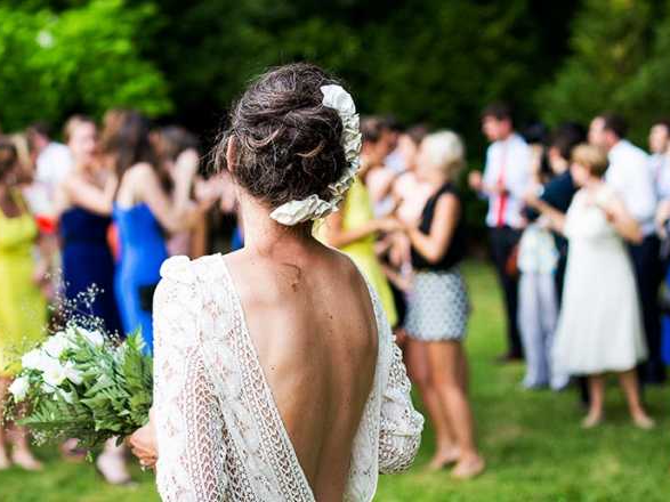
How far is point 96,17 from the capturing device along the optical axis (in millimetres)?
18398

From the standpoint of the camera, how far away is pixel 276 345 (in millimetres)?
2775

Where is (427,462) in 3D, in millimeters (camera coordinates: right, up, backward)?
(555, -1272, -7529)

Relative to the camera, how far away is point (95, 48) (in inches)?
719

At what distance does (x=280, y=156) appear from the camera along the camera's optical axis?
9.01 ft

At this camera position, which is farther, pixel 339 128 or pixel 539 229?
pixel 539 229

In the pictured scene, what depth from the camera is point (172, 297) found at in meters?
2.76

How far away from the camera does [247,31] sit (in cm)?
2124

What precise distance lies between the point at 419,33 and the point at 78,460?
1518cm

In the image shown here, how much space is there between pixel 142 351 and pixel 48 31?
50.8ft

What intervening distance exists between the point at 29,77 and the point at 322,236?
40.1 feet

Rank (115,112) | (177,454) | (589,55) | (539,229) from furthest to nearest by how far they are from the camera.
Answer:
(589,55) > (539,229) > (115,112) > (177,454)

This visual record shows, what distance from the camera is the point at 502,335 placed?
40.3 ft

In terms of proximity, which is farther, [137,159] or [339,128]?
[137,159]

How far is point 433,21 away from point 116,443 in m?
18.9

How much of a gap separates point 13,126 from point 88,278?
1128cm

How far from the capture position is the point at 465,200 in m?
20.3

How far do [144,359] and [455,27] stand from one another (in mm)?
18214

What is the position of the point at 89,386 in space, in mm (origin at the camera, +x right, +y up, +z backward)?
(-667, -368, -3379)

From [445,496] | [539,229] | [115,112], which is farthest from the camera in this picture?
[539,229]

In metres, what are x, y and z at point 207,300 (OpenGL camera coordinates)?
(-0.28, -0.11, -2.74)

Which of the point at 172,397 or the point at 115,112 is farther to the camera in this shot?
the point at 115,112

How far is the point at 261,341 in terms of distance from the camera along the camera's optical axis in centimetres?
276
